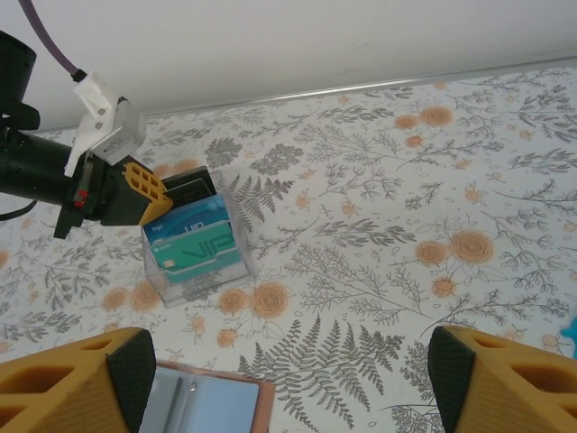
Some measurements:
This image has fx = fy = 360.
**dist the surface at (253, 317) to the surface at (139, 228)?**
21.5 cm.

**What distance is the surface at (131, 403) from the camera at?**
8.3 cm.

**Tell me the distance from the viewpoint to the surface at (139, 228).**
47.4 cm.

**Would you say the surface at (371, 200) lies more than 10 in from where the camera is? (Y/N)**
Y.

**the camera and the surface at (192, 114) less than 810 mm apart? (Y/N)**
Y.

